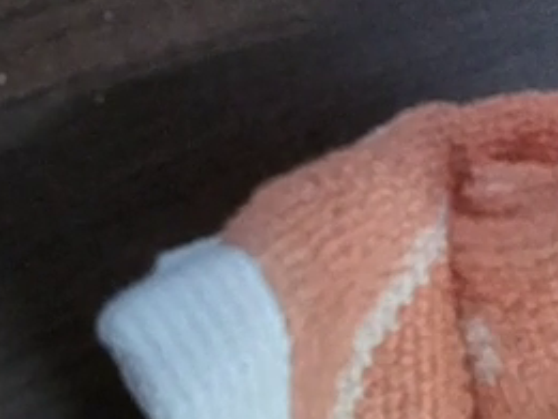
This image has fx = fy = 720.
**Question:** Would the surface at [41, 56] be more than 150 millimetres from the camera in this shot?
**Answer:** No

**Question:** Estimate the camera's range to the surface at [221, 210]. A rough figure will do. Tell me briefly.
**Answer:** In this image, the depth of the surface at [221, 210] is roughly 83 millimetres.

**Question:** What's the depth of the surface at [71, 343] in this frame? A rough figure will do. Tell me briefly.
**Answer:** The z-distance from the camera to the surface at [71, 343] is 73 millimetres.

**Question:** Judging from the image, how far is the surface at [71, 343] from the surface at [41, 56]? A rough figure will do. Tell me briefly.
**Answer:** The surface at [71, 343] and the surface at [41, 56] sit about 30 millimetres from each other.

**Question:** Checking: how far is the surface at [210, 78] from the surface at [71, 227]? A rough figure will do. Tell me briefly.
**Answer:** Taking depth into account, the surface at [210, 78] and the surface at [71, 227] are 23 millimetres apart.

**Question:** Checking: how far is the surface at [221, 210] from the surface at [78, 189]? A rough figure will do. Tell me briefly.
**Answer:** The surface at [221, 210] and the surface at [78, 189] sit about 17 millimetres from each other.

